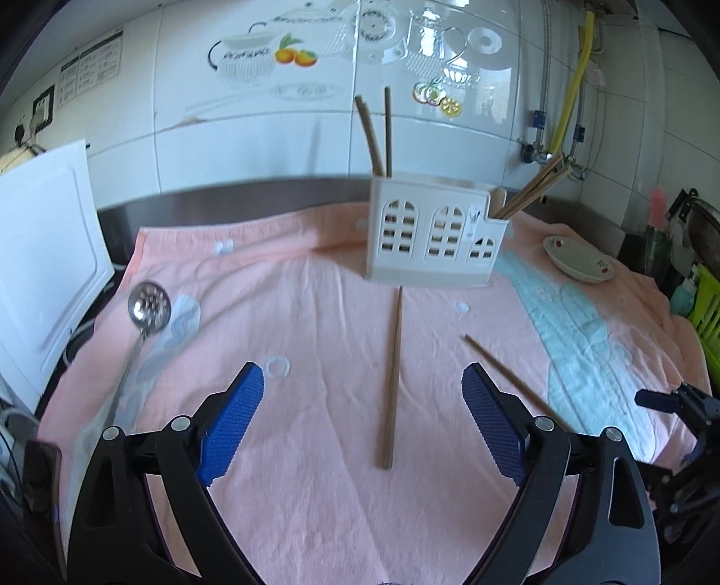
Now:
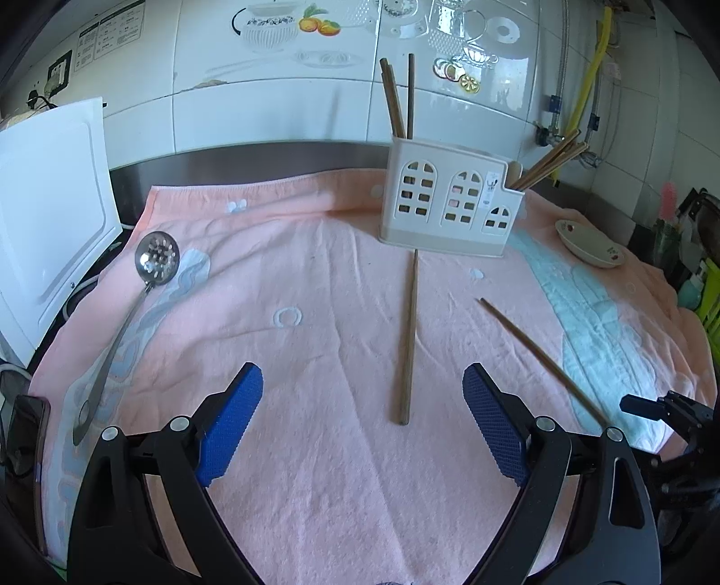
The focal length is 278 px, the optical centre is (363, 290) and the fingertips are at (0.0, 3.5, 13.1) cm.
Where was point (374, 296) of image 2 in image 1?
[359, 341]
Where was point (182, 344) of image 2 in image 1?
[180, 397]
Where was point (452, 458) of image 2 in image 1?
[434, 497]
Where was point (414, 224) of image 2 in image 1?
[398, 261]
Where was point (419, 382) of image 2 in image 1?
[403, 427]
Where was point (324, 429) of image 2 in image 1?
[314, 475]
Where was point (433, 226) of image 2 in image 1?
[416, 262]
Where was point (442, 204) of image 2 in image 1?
[425, 240]
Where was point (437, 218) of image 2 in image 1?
[420, 254]
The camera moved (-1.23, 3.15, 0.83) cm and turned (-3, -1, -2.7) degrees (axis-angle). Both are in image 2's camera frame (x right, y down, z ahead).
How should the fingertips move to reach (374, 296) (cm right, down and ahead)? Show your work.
Same point in image 1: (359, 341)
Lens distortion: small
Corrected for the turn = (359, 341) rotated by (3, 1, 2.7) degrees = (362, 326)
Parallax in y = 326 − 296 = 30 px
Pixels from centre = 326 − 290 = 36 px
Depth = (focal length × move down − pixels from centre × move ahead) ÷ parallax = (278 × 3.15 − 36 × 0.83) ÷ 30 = (875.7 − 29.88) ÷ 30 = 845.82 ÷ 30 = 28.2 cm
Right of the camera = (x − centre x) × depth ÷ focal length = (374 − 363) × 28.2 ÷ 278 = 1.1 cm
Down from the camera = (y − centre y) × depth ÷ focal length = (296 − 290) × 28.2 ÷ 278 = 0.6 cm
From the fingertips = (right, down, depth) − fingertips = (1.1, 0.6, 28.2) − (0.0, 3.5, 13.1) = (1.1, -2.9, 15.1) cm
Would the fingertips close on that exact spot? no
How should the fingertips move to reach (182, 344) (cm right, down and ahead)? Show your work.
Same point in image 1: (180, 397)
Lens distortion: too large to triangulate
Depth by eye ≈ 19.7 cm
Right of the camera ≈ -15.3 cm
Down from the camera ≈ 4.6 cm
From the fingertips = (right, down, depth) − fingertips = (-15.3, 4.6, 19.7) − (0.0, 3.5, 13.1) = (-15.3, 1.1, 6.6) cm
Would the fingertips close on that exact spot? no
